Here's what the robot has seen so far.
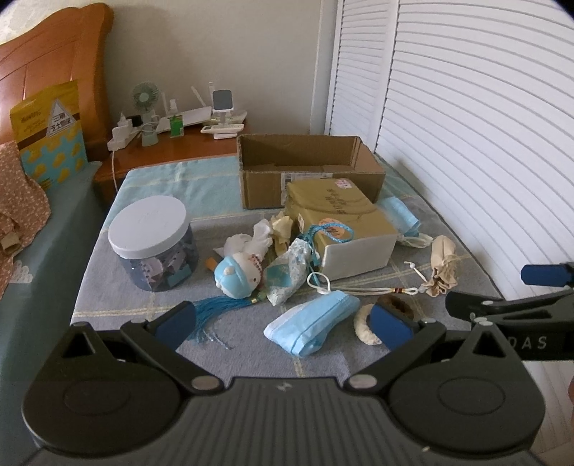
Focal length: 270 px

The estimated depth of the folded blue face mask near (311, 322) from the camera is 22.8 cm.
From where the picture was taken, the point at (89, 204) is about 61.1 cm away.
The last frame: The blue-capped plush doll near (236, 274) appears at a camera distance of 26.0 cm.
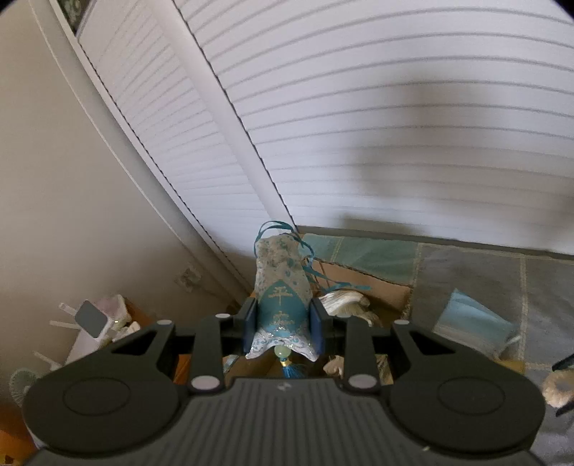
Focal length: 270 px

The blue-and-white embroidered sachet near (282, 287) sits 14.1 cm from the camera.
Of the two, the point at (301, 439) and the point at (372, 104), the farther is the point at (372, 104).
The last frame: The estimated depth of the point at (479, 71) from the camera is 15.8 cm.
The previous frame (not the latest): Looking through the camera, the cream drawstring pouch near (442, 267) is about 25.3 cm away.
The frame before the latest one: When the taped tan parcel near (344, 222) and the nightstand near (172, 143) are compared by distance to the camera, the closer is the taped tan parcel.
